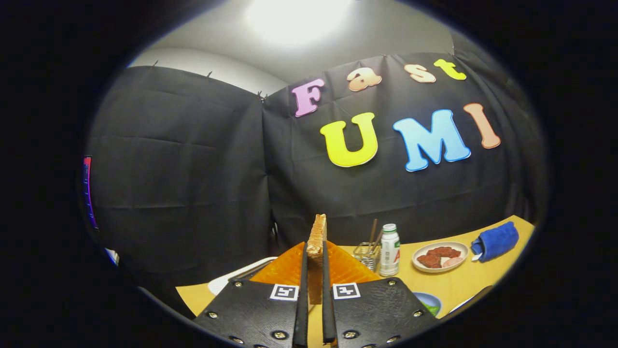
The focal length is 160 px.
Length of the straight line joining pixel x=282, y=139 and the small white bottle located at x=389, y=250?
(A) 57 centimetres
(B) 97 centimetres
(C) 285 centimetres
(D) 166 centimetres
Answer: B
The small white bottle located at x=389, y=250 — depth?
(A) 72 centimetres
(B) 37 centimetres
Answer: B
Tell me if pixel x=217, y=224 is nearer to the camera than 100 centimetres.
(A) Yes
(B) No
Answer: A
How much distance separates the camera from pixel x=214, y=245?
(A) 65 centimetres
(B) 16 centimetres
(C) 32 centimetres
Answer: A
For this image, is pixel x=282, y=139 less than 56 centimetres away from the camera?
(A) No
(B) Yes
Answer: A
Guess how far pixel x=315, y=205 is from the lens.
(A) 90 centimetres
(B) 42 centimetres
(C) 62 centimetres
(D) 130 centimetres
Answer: A
